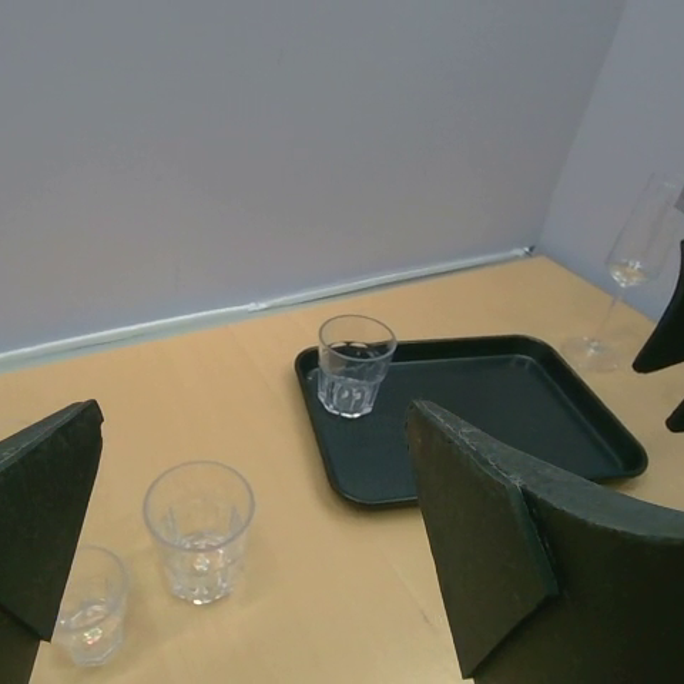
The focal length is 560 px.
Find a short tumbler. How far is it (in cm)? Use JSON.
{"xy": [200, 505], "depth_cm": 46.8}
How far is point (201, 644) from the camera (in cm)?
42.4
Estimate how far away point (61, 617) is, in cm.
42.3
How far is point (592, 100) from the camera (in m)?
0.87
